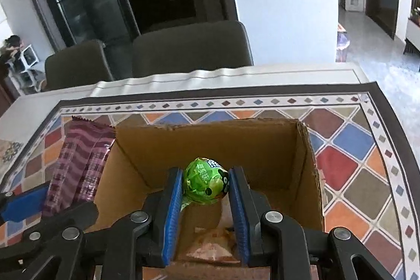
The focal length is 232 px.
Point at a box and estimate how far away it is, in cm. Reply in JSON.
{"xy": [309, 171], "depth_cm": 19.3}
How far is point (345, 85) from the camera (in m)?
0.462
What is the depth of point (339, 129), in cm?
37.4
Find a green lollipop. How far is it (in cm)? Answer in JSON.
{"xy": [206, 181], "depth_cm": 10.8}
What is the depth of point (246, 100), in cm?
49.6
